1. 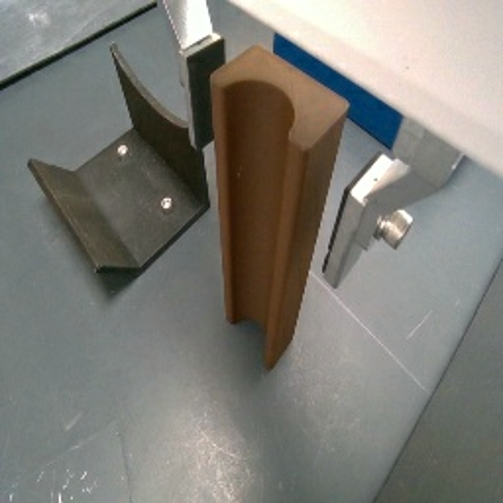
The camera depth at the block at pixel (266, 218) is 158 mm.
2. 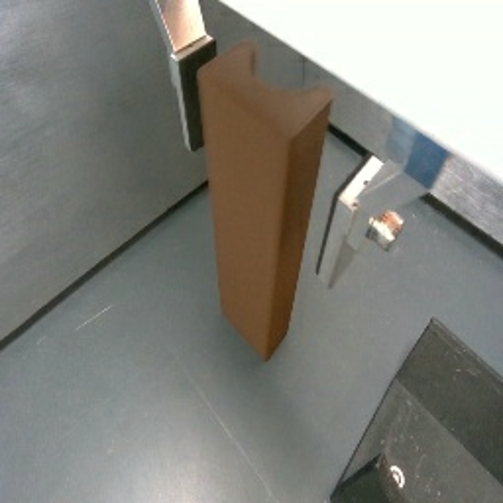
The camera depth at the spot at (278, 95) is 117 mm.
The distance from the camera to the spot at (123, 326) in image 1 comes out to 240 mm.
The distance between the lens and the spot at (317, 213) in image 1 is 139 mm.
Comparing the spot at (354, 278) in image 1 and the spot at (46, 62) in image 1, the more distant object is the spot at (46, 62) in image 1.
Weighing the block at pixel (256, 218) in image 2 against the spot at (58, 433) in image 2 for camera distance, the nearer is the block at pixel (256, 218) in image 2.
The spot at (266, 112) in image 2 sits 111 mm from the camera.
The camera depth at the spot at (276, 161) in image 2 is 115 mm.
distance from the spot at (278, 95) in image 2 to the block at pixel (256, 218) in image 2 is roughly 42 mm
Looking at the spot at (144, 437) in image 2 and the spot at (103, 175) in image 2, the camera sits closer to the spot at (144, 437) in image 2.
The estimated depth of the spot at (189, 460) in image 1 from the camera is 199 mm.
